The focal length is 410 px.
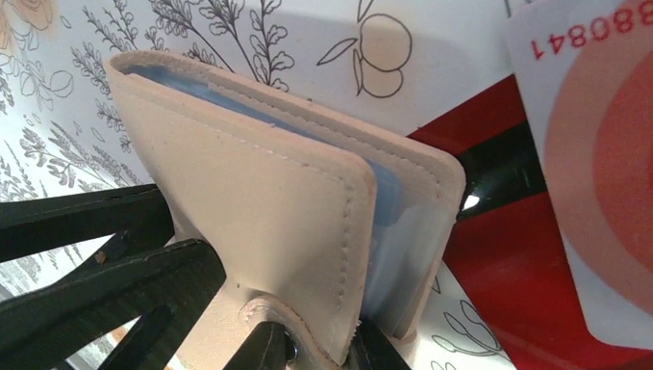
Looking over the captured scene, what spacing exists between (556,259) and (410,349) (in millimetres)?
45

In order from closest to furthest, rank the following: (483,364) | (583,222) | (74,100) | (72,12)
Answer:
(583,222) < (483,364) < (72,12) < (74,100)

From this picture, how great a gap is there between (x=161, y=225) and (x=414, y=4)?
9.4 centimetres

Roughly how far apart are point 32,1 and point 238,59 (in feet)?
0.284

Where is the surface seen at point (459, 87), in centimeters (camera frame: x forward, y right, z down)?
(6.5, 2.1, -1.5)

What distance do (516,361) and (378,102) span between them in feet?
0.196

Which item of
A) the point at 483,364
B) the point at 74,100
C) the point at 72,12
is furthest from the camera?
the point at 74,100

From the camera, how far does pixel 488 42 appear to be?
0.060 meters

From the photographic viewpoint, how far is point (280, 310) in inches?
3.58

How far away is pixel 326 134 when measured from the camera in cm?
7.8

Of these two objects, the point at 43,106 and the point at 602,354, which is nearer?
the point at 602,354

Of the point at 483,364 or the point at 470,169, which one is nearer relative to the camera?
the point at 470,169

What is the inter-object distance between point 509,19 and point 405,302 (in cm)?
5.3

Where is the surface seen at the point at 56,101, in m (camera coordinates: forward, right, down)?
(0.149, -0.100, -0.031)

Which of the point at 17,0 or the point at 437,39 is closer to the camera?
the point at 437,39

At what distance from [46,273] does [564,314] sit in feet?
1.085

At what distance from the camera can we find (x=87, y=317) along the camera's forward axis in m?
0.079

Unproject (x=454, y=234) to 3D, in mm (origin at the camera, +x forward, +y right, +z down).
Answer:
(78, 24, 9)

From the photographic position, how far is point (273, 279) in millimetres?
90

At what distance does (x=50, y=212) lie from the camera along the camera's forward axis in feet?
0.331

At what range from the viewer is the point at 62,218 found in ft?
0.334

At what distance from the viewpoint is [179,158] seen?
0.295 ft

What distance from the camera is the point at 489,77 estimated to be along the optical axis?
0.203ft
